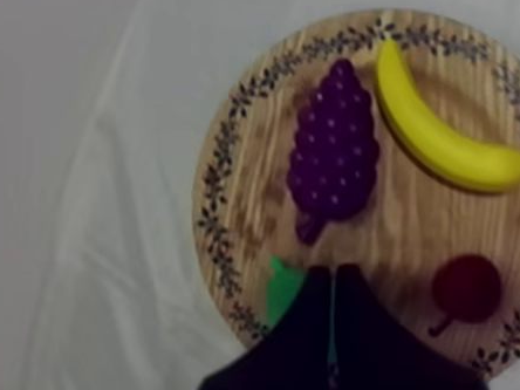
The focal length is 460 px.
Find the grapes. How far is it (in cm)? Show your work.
Position in the image: (334, 161)
Endpoints: (326, 225), (344, 59)
Span in the image = sqrt((344 - 326)^2 + (225 - 59)^2) = 167 px
Physical span ≈ 13.2 cm
Depth = focal length * physical span / span in the image = 460 * 13.2 / 167 = 36.4 cm
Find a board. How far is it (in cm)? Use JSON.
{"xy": [415, 237], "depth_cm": 35.0}
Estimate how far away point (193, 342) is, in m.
0.405
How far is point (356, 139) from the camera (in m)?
0.337
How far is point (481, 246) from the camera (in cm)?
33.2
